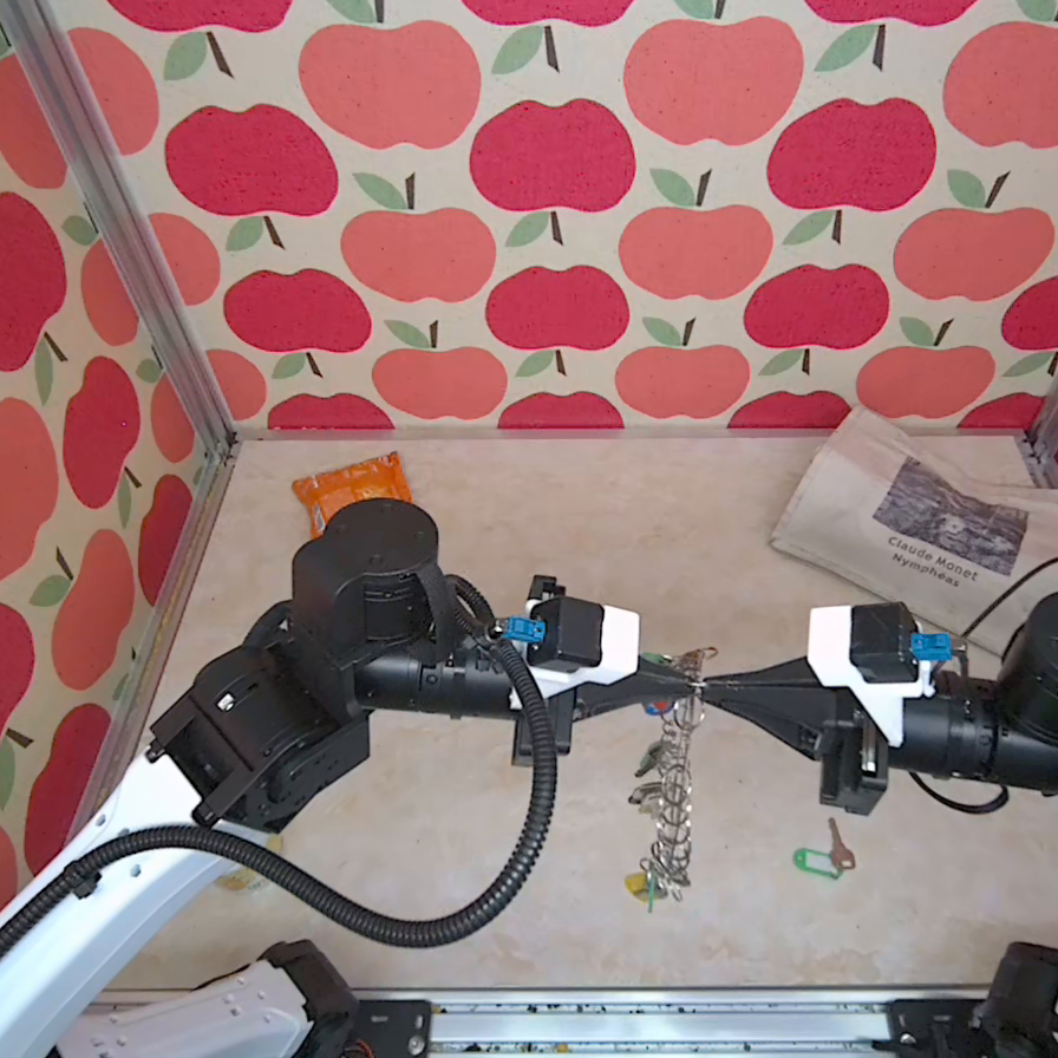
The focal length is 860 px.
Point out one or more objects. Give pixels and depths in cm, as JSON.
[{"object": "green tag with silver key", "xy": [831, 863], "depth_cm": 85.0}]
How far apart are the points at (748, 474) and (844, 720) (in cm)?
76.5
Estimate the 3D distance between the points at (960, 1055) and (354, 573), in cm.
69.1
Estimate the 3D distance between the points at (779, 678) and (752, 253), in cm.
72.9
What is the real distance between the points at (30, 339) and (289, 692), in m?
0.660
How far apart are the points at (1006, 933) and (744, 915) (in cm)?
24.7
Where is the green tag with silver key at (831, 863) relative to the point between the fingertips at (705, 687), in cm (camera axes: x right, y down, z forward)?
17.1, 24.0, 33.6
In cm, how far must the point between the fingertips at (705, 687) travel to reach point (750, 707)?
2.9
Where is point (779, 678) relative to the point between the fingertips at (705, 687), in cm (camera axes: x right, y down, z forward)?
3.8, -1.0, -2.6
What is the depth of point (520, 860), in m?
0.333
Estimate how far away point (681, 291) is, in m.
1.125
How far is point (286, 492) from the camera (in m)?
1.171
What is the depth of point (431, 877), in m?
0.853
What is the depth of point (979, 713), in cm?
47.0
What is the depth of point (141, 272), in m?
1.053
